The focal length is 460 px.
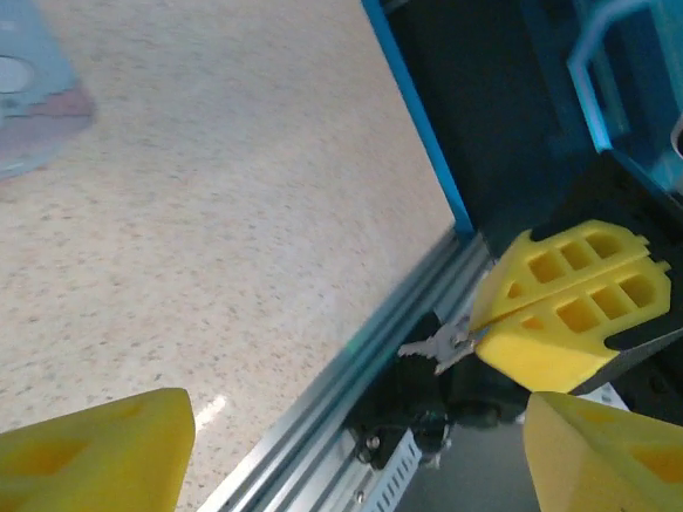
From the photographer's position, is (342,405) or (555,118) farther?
(555,118)

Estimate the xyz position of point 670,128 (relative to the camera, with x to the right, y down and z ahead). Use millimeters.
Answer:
(397, -154, 532)

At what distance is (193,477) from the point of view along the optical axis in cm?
33.6

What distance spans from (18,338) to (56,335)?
0.02m

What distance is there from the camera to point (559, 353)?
13.9cm

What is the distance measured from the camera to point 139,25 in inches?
14.41

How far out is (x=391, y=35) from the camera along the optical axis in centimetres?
66.2

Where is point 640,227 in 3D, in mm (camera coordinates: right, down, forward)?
(108, -10, 161)

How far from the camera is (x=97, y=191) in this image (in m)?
0.32

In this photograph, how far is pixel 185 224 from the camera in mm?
366

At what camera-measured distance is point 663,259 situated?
0.491 ft

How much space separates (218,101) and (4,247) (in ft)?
0.69

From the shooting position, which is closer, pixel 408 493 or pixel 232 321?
pixel 232 321

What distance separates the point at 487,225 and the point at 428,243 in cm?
16.4

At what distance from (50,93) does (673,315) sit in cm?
29.6

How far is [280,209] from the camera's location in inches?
17.31

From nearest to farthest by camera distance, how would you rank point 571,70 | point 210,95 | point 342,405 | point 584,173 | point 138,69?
point 584,173 → point 138,69 → point 210,95 → point 342,405 → point 571,70
